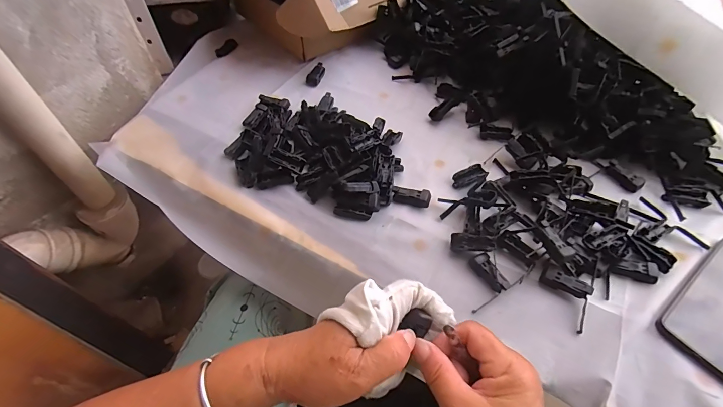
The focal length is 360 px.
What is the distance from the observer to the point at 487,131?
0.519 meters

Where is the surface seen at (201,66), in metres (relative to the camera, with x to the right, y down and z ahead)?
(-0.281, -0.241, 0.627)

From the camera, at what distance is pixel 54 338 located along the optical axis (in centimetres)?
53.2

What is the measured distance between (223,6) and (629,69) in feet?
2.391

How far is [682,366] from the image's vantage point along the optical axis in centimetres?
33.4

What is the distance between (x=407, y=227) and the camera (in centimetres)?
43.4

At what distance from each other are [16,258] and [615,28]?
842 millimetres

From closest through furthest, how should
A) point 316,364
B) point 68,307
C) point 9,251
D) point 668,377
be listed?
1. point 316,364
2. point 668,377
3. point 9,251
4. point 68,307

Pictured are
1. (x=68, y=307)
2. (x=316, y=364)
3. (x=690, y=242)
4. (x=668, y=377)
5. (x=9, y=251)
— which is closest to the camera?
(x=316, y=364)

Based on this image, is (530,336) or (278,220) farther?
(278,220)

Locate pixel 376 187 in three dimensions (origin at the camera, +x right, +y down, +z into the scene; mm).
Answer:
(18, -19, 435)

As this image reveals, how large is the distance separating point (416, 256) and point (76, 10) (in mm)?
573

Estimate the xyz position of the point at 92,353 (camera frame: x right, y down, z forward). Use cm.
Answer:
(-44.3, 24.7, 58.7)

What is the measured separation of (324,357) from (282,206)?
0.836 ft

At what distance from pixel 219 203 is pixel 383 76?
34.9 cm

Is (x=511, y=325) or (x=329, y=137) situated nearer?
(x=511, y=325)

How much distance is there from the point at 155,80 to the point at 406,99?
46.0 cm

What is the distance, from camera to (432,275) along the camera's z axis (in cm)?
39.4

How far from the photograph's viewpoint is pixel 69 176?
53.6 centimetres

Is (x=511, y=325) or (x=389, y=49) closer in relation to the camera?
(x=511, y=325)

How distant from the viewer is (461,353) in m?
0.258

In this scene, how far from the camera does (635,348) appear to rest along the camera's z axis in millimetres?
345

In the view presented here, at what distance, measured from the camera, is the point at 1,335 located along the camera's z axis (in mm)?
478
